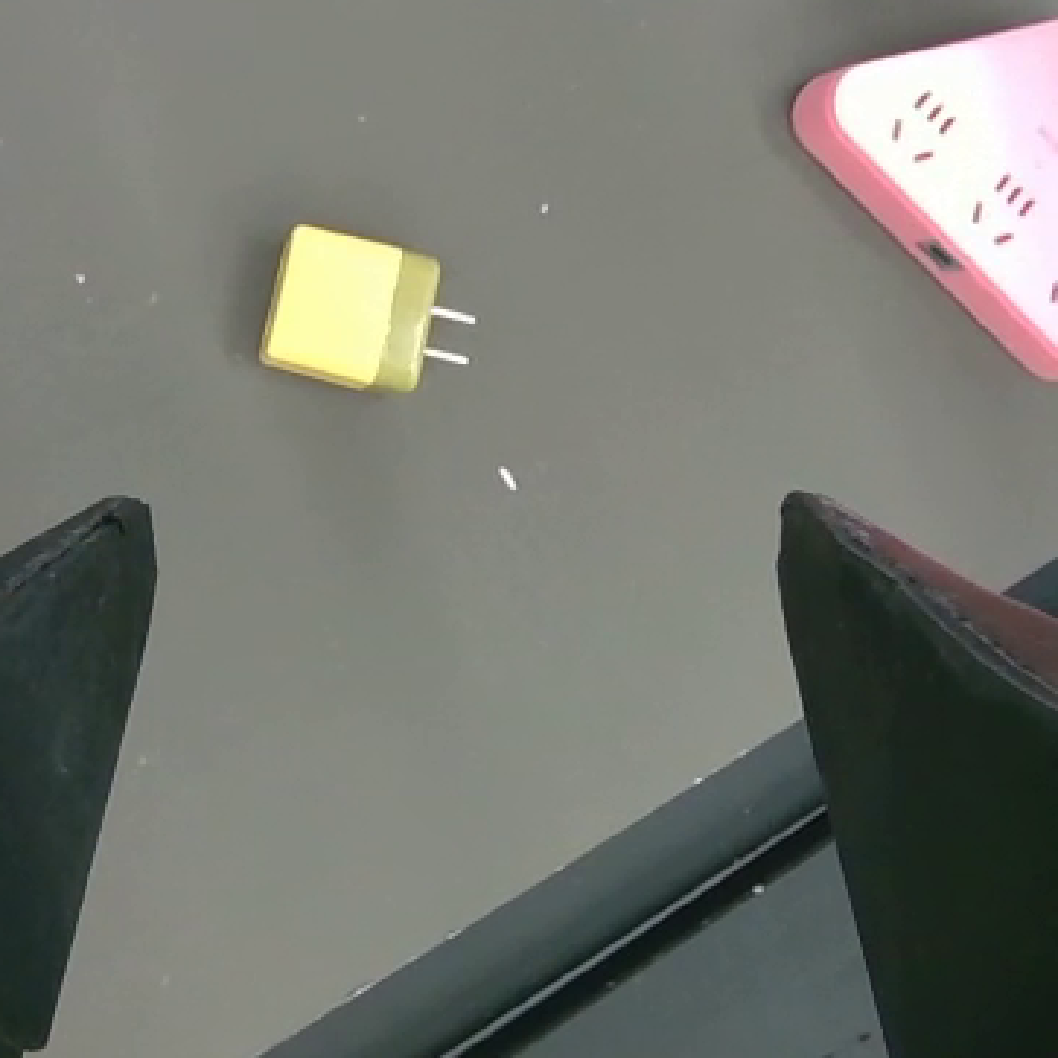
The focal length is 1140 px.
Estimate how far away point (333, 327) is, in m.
0.324
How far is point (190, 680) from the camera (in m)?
0.328
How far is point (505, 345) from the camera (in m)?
0.367
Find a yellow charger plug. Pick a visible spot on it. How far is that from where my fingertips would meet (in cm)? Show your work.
Where the fingertips would meet: at (462, 524), depth ≈ 14.9 cm
Yellow charger plug: at (354, 301), depth ≈ 32.6 cm
Ahead = object depth − fingertip depth = 32.6 − 14.9 = 17.7 cm
Right of the fingertips ≈ -3.0 cm
Down from the fingertips ≈ -4.1 cm
Distance = √(ahead² + right² + down²) = √(17.7² + (-3.0)² + (-4.1)²) = 18.4 cm
